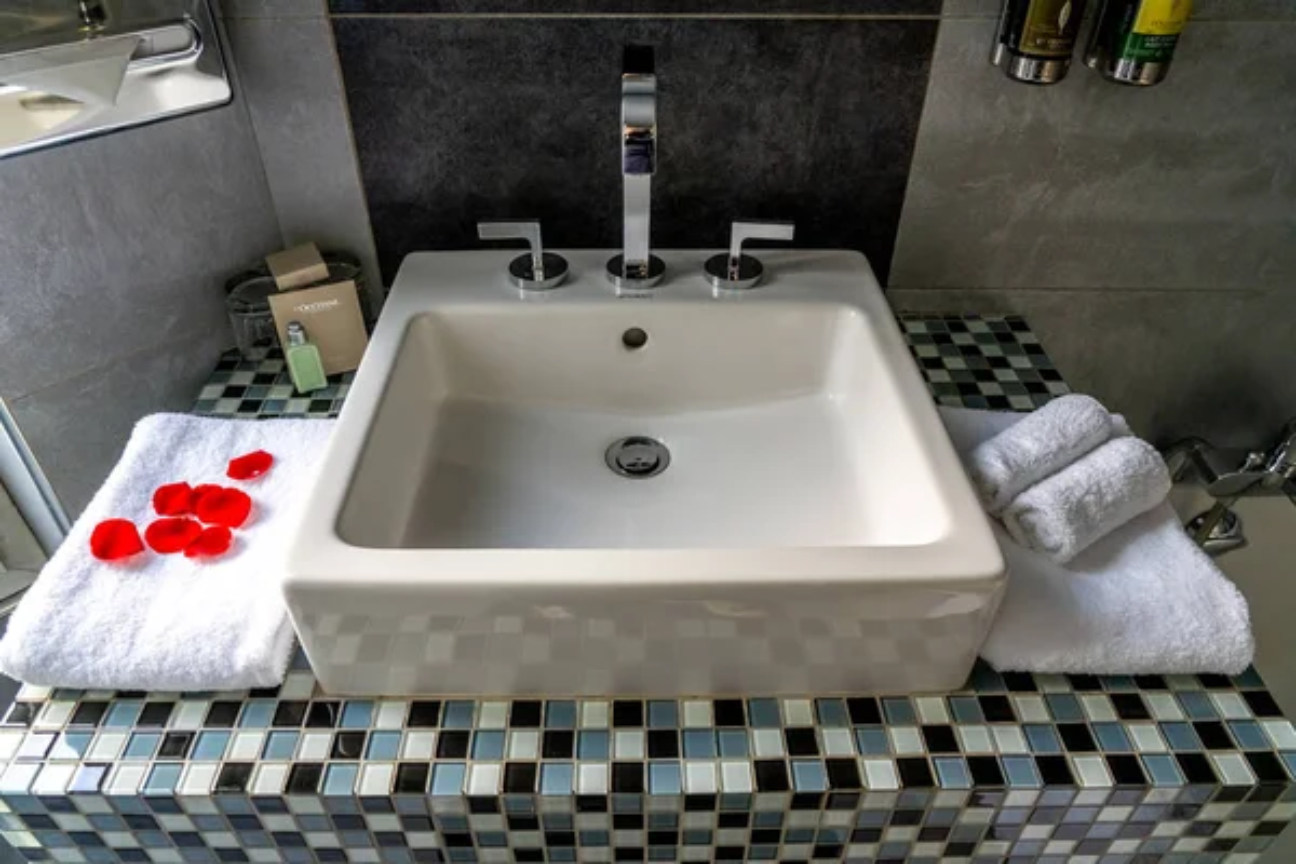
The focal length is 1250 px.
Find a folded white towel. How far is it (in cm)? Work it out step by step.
Location: (1113, 597)
Opposite edges: (942, 417), (1249, 664)
Size in pixels = √((1249 - 942)² + (664 - 417)²) = 394 px
Actual size ≈ 27.1 cm
Distance = focal length · actual size / size in pixels = 1250 · 27.1 / 394 = 86.0 cm
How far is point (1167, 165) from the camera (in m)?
1.083
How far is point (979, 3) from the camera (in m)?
0.994
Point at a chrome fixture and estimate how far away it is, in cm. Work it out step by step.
Location: (638, 171)
Opposite edges: (636, 288), (640, 46)
Size in pixels = √((640 - 636)² + (288 - 46)²) = 242 px
Actual size ≈ 18.0 cm
Distance = focal length · actual size / size in pixels = 1250 · 18.0 / 242 = 93.0 cm
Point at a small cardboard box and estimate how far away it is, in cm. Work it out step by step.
Location: (325, 322)
Opposite edges: (279, 292), (363, 353)
Size in pixels = √((363 - 279)² + (353 - 292)²) = 104 px
Actual size ≈ 8.7 cm
Distance = focal length · actual size / size in pixels = 1250 · 8.7 / 104 = 104.6 cm
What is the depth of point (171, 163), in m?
1.005
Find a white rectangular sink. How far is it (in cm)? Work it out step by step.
Location: (640, 493)
Opposite edges: (316, 487), (970, 493)
Size in pixels = √((970 - 316)² + (493 - 487)²) = 654 px
Actual size ≈ 49.8 cm
Distance = focal length · actual size / size in pixels = 1250 · 49.8 / 654 = 95.2 cm
